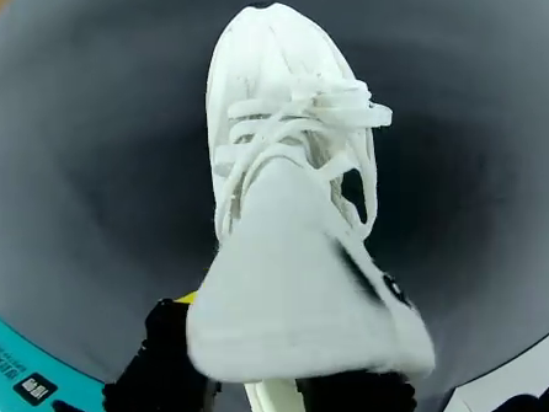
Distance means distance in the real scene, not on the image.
- Quick check: how far is the spot at (406,251) from the spot at (160,49)?
- 10.6 inches
- Camera-to-spot at (476,261) range?
- 7.3 inches
- For my depth test, please say which of the spot at (163,118) and the spot at (62,312) is the farther object.
- The spot at (62,312)
- Give me the depth of the spot at (160,49).
- 7.1 inches
- what depth is the spot at (150,90) at
- 7.3 inches
- camera to the spot at (422,266) distance pls
- 7.4 inches
- More than 6 inches between the camera and the spot at (406,251)? Yes or no?
- Yes
